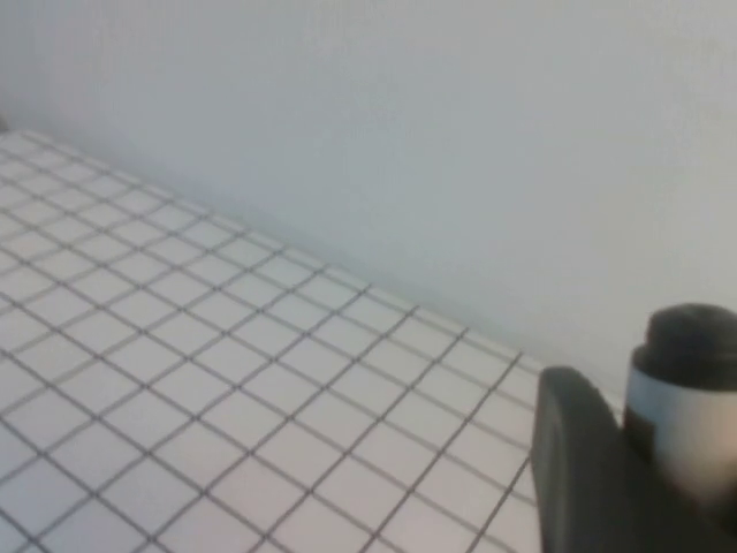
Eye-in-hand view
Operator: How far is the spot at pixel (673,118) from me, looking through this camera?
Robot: 0.404 meters
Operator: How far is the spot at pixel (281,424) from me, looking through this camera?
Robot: 0.446 meters
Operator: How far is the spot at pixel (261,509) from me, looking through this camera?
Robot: 0.393 meters
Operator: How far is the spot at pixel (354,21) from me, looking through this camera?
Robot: 0.480 meters
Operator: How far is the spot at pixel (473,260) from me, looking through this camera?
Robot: 0.529 meters
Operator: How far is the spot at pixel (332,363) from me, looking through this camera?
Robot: 0.499 meters
